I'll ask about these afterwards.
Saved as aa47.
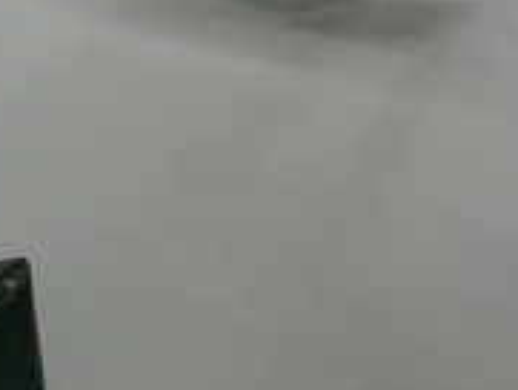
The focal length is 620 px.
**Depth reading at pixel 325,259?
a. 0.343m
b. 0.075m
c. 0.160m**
c. 0.160m

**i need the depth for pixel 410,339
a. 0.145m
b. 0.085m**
a. 0.145m

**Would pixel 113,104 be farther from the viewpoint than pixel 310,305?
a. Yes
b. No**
a. Yes

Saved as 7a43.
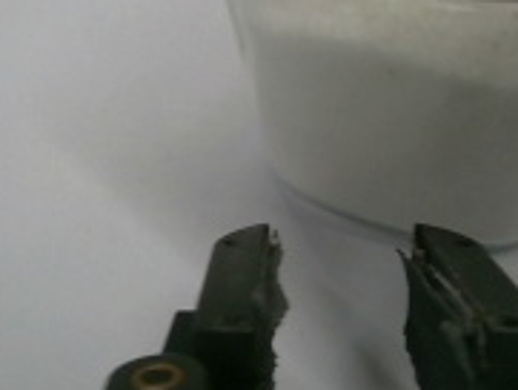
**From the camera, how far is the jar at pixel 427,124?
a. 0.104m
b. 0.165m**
a. 0.104m

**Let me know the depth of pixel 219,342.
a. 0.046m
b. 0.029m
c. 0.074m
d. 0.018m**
c. 0.074m

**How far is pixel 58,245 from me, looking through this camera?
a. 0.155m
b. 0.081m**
a. 0.155m

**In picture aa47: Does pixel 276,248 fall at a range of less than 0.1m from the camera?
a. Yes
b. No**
b. No

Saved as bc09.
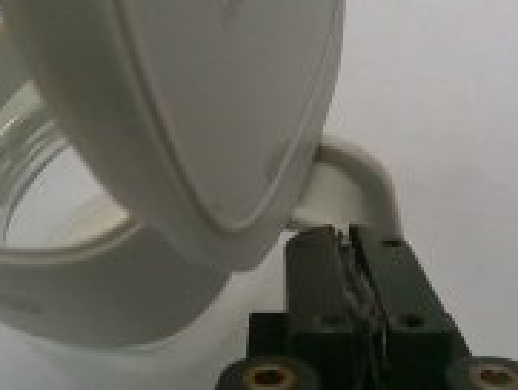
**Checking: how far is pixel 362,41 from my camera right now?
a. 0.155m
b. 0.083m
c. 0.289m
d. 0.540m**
c. 0.289m

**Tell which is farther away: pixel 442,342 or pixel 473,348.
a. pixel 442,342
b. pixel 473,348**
b. pixel 473,348

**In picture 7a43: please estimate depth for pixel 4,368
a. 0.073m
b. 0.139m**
b. 0.139m

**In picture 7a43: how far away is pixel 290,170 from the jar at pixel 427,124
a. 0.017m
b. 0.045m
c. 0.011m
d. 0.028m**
b. 0.045m

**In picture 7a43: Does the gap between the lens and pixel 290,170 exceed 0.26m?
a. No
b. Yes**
a. No

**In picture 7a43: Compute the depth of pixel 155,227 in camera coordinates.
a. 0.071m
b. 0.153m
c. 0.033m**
b. 0.153m

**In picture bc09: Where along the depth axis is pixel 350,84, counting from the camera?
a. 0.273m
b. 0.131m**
a. 0.273m

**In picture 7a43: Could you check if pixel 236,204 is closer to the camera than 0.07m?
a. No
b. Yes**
a. No

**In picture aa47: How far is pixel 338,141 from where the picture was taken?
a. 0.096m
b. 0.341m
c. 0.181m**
c. 0.181m

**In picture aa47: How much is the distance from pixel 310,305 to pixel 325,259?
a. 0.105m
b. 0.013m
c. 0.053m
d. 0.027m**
b. 0.013m

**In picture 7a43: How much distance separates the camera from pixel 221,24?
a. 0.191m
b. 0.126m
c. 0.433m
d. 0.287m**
a. 0.191m

